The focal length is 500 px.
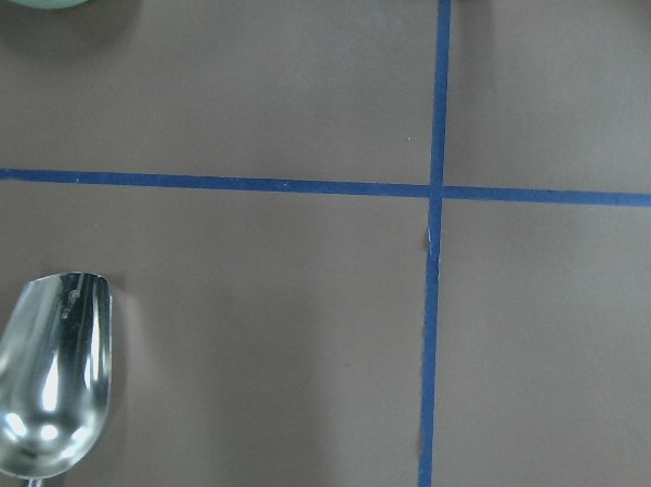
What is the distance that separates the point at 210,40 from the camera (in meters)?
0.406

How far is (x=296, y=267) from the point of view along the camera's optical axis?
394mm

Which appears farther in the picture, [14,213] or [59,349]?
[14,213]

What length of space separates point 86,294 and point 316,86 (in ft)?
0.807

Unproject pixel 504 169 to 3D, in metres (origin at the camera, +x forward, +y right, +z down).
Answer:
(0.387, 0.139, -0.058)

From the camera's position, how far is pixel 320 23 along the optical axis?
15.78 inches

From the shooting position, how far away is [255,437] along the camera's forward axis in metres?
0.390

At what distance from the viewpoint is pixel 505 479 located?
377mm

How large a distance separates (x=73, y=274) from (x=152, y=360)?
0.093 metres

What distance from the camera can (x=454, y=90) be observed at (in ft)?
1.285

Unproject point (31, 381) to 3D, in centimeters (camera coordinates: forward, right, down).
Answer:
(37.5, -21.9, 10.3)

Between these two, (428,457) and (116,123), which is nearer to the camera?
(428,457)

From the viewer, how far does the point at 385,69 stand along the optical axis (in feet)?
1.298

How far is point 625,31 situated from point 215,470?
1.536ft

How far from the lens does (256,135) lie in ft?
1.312

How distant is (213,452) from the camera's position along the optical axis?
392mm

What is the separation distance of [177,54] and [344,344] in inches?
10.60

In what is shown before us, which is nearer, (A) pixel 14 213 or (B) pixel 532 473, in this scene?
(B) pixel 532 473

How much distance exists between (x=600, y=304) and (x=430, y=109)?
198mm

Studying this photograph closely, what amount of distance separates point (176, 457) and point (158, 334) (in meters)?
0.096

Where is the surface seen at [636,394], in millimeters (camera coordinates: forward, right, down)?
(373, 234, 114)
